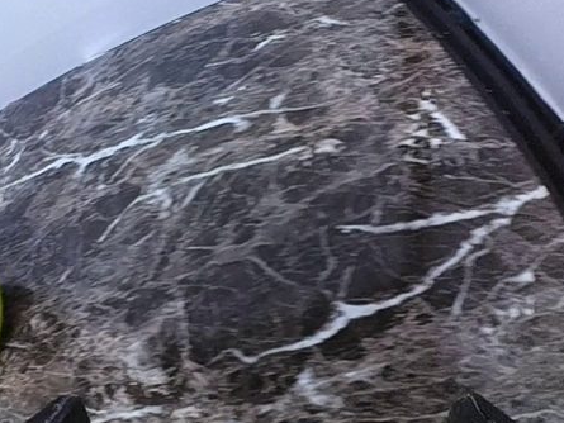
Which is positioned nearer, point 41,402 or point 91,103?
point 41,402

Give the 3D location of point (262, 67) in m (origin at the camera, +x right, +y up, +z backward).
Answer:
(-0.014, 0.108, -0.313)

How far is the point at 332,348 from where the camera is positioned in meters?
0.199

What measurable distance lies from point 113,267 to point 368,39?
23.9 cm

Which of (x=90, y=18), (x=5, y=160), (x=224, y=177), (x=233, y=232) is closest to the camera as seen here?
(x=233, y=232)

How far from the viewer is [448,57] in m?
0.273

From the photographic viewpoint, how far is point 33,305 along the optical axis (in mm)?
257

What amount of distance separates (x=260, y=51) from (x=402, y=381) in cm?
25.8

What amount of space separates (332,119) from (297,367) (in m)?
0.152

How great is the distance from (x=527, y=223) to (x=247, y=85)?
20.9cm

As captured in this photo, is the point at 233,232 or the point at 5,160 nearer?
the point at 233,232

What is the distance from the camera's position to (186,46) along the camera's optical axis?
35.6 centimetres

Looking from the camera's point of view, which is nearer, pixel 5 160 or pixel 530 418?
pixel 530 418

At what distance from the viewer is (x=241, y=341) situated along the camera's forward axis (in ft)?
0.696

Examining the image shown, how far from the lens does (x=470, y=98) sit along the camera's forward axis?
252 millimetres

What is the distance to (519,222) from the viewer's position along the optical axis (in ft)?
0.671

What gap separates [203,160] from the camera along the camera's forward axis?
28.1 centimetres

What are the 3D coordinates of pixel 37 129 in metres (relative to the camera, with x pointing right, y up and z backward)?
(-0.229, 0.077, -0.359)

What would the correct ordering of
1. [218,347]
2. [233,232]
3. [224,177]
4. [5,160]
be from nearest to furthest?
[218,347]
[233,232]
[224,177]
[5,160]

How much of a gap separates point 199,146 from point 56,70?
265 mm

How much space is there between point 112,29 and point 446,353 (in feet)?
1.401

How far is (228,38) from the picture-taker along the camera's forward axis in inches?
13.57

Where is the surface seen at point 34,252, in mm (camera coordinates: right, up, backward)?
(-180, -31, -281)
